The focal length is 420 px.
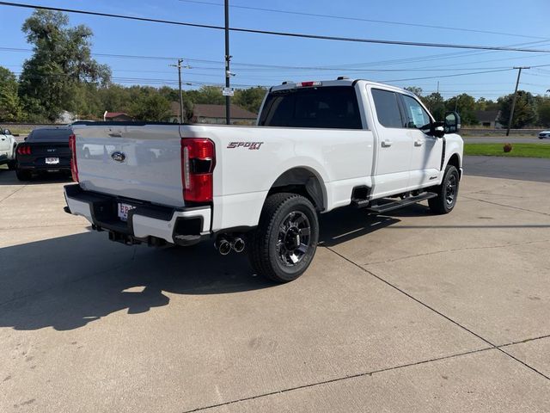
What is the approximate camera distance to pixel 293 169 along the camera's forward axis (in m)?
4.31

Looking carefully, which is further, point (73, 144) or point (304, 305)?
point (73, 144)

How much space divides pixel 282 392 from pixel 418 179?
4.61 metres

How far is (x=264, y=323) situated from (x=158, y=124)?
73.9 inches

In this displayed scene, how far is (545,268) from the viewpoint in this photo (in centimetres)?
482

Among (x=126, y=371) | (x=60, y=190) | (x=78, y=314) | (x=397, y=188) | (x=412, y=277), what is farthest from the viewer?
(x=60, y=190)

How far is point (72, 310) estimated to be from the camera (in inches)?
147

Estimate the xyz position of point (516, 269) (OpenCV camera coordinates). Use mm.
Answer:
(2746, 717, 4762)

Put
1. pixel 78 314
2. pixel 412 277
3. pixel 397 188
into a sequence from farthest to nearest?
1. pixel 397 188
2. pixel 412 277
3. pixel 78 314

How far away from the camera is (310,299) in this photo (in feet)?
13.0

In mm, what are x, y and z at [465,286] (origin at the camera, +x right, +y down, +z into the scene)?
(1937, 818, 4270)

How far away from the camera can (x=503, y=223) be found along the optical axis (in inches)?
274

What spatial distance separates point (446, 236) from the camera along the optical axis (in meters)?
6.14

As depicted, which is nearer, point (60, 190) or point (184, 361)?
point (184, 361)

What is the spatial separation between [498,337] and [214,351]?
7.21 feet

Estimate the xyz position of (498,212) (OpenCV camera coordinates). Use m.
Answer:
(4.13, 0.12, 7.77)

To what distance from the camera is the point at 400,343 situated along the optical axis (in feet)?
10.4

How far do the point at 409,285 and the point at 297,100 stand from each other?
2.97 metres

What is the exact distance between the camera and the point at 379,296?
4035 mm

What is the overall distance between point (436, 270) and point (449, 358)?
6.16 ft

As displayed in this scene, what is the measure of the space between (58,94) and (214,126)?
71941 mm

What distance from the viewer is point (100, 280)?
176 inches

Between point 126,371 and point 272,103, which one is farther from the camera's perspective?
point 272,103
